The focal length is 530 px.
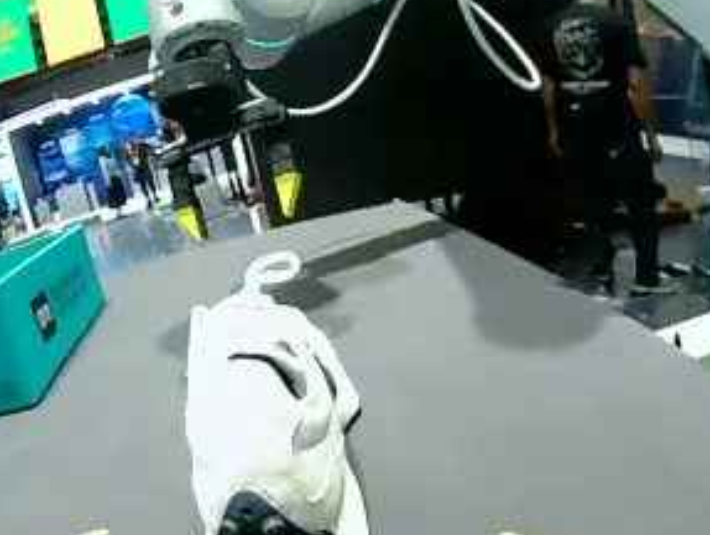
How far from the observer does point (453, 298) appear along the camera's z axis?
0.581m

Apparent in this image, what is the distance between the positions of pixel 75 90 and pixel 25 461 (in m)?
5.790

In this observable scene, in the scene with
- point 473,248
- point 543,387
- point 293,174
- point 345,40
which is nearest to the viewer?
point 543,387

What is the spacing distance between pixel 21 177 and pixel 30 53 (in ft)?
4.721

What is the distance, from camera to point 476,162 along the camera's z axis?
256.2 centimetres

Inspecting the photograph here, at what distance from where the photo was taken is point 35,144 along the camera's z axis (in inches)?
186.56

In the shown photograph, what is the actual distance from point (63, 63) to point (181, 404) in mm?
5898

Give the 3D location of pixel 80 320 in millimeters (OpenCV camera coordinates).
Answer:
(-393, 65, 677)

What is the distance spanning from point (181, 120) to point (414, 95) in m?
2.038

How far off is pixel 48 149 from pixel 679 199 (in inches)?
230.01

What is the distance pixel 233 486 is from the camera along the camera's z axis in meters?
0.201

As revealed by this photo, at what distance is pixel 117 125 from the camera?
4941 mm

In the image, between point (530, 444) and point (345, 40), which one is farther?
point (345, 40)

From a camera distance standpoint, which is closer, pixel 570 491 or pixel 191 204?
pixel 570 491

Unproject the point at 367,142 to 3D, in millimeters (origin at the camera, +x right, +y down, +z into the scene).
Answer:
(58, -570, 2338)

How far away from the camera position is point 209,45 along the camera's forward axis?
0.466m

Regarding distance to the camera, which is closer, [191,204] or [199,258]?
[191,204]

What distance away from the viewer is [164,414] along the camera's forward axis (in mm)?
431

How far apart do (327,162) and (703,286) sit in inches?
79.34

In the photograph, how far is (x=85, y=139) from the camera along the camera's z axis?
4.870 meters

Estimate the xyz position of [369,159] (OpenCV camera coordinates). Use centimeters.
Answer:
(6.9, -49.5, 236.9)

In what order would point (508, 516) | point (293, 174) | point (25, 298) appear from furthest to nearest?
1. point (25, 298)
2. point (293, 174)
3. point (508, 516)

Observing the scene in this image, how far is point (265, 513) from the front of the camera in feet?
0.650
